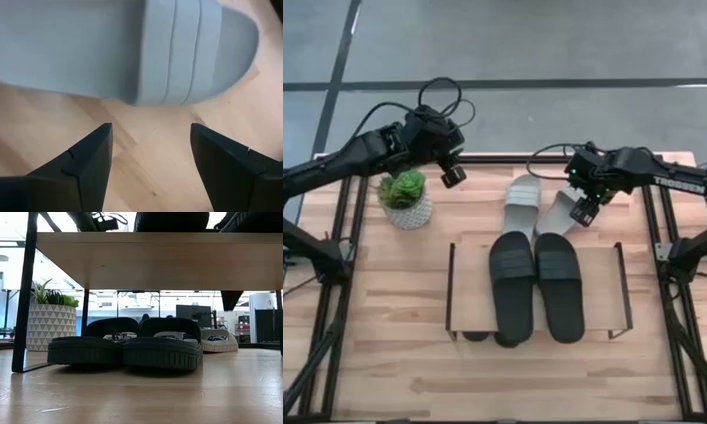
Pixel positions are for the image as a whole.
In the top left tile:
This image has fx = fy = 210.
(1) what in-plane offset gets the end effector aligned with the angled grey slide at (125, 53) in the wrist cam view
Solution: left 0.021 metres; up 0.026 metres
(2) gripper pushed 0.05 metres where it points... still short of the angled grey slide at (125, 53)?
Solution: yes
